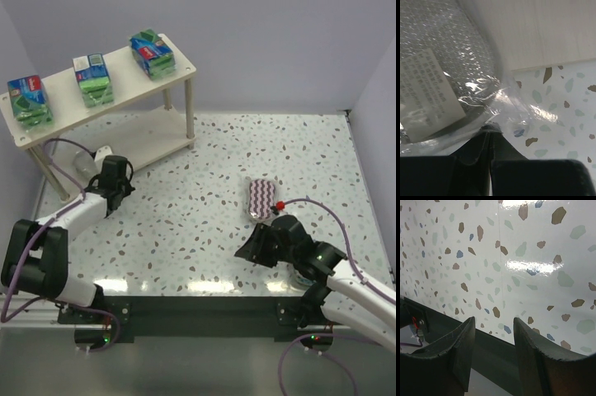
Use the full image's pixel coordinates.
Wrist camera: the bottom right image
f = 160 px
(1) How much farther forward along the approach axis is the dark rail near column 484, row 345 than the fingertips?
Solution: 5.2 centimeters
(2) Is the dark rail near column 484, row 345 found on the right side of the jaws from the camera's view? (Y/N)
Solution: N
